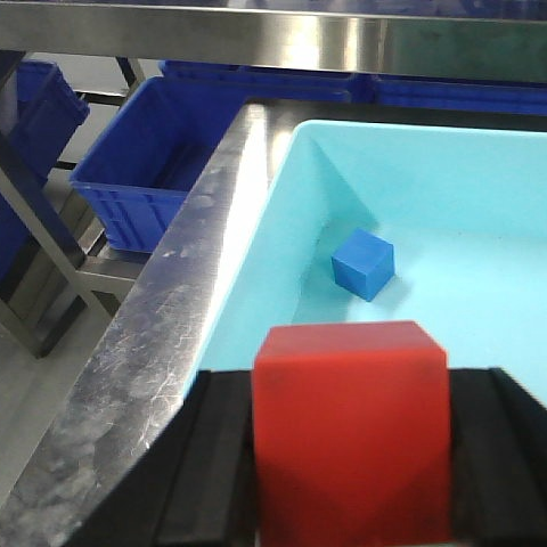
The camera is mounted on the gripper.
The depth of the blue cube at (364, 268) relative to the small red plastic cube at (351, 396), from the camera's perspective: farther.
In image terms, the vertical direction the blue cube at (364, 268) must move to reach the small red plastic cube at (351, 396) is down.
